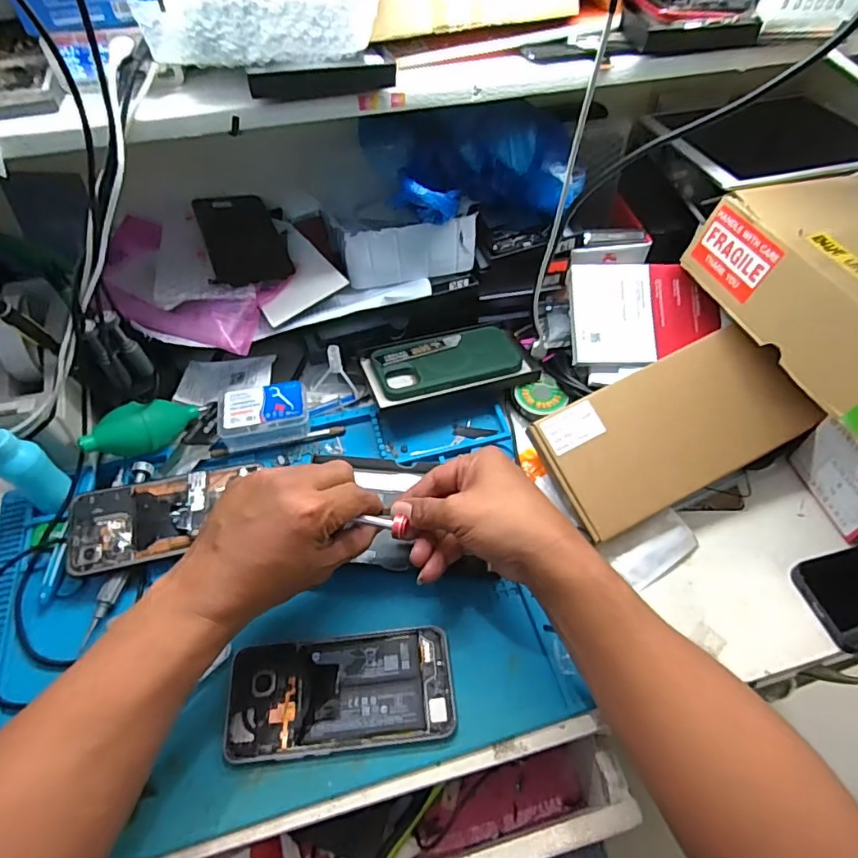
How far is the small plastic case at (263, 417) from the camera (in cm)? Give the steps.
Endpoints: (217, 425), (308, 410)
Physical span ≈ 9.1 cm
Span in the image = √((308 - 217)² + (425 - 410)²) = 92 px
Focal length ≈ 530 px
Depth = focal length × physical span / span in the image = 530 × 9.1 / 92 = 52.4 cm
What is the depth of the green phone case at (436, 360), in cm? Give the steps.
Endpoints: (375, 381), (517, 345)
Physical span ≈ 15.4 cm
Span in the image = √((517 - 375)² + (381 - 345)²) = 146 px
Depth = focal length × physical span / span in the image = 530 × 15.4 / 146 = 55.9 cm
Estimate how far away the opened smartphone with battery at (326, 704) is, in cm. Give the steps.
Endpoints: (227, 708), (452, 683)
Physical span ≈ 16.6 cm
Span in the image = √((452 - 227)² + (708 - 683)²) = 226 px
Depth = focal length × physical span / span in the image = 530 × 16.6 / 226 = 38.9 cm
